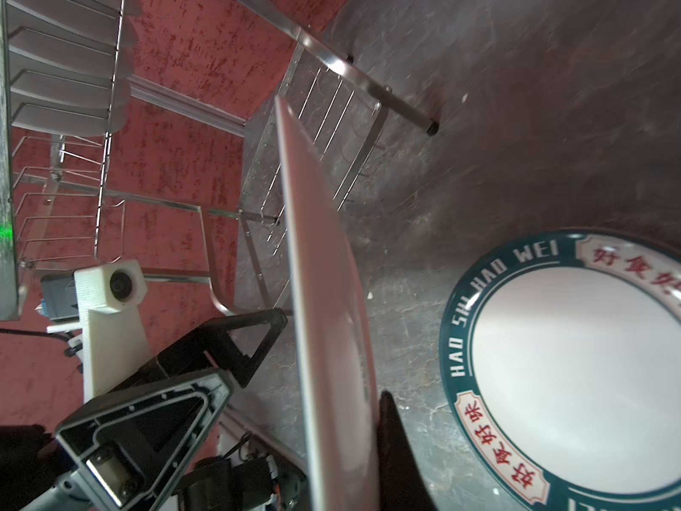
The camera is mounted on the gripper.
Which has the larger depth value, the surface at (389,374) or the surface at (129,236)? Answer: The surface at (129,236)
At what distance from the camera does the surface at (545,215) appear (inches)? Answer: 8.9 inches
Out of the surface at (534,404) and the surface at (155,196), which one is the farther away? Answer: The surface at (155,196)
Can you tell how far the surface at (264,420) is from the camera (inches)? Answer: 22.8 inches
